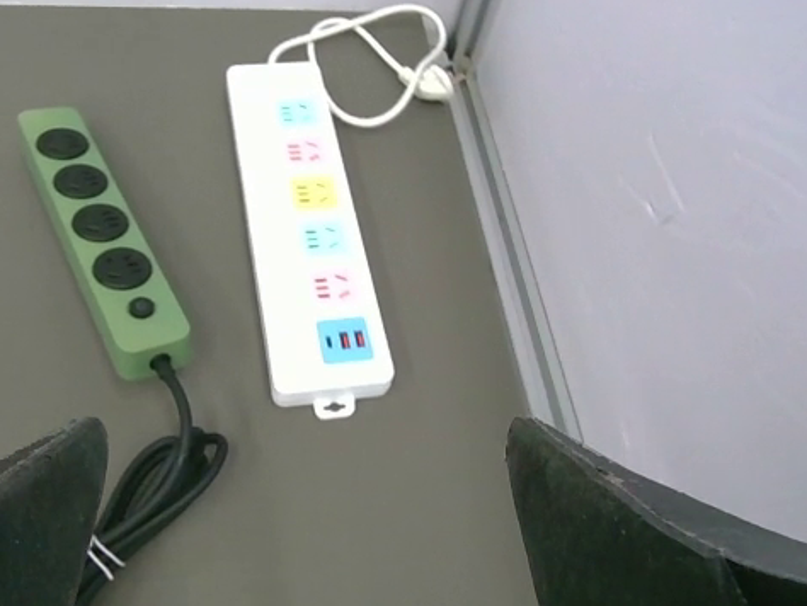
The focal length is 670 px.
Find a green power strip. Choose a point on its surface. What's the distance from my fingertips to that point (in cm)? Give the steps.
Where the fingertips would meet: pixel (306, 430), depth: about 14.9 cm
Green power strip: pixel (103, 240), depth: about 43.5 cm
Forward = object depth - fingertip depth = 43.5 - 14.9 = 28.6 cm
Right of the fingertips: about -14.0 cm
Down from the fingertips: about -8.4 cm
Total distance = sqrt(forward^2 + right^2 + down^2) = sqrt(28.6^2 + (-14.0)^2 + (-8.4)^2) = 32.9 cm
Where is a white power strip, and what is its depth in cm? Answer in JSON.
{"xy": [310, 232], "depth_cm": 48.0}
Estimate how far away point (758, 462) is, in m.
0.329
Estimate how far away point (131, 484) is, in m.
0.399
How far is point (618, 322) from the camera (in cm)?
44.2
